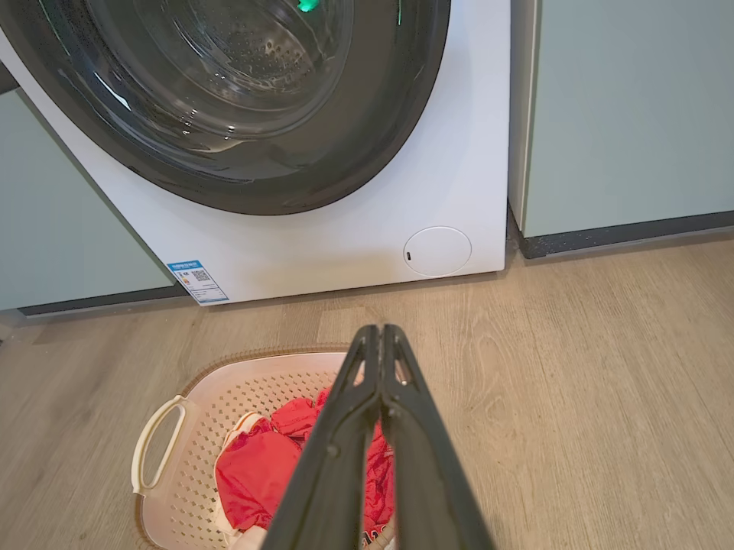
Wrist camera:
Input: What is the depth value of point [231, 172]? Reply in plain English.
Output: Roughly 529 millimeters.
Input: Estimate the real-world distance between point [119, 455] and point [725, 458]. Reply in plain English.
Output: Somewhere around 857 millimeters.
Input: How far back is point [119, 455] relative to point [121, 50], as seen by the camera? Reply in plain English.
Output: 167 millimeters more distance.
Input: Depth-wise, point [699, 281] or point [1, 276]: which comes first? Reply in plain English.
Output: Point [699, 281] is closest.
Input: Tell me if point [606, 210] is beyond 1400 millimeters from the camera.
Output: no
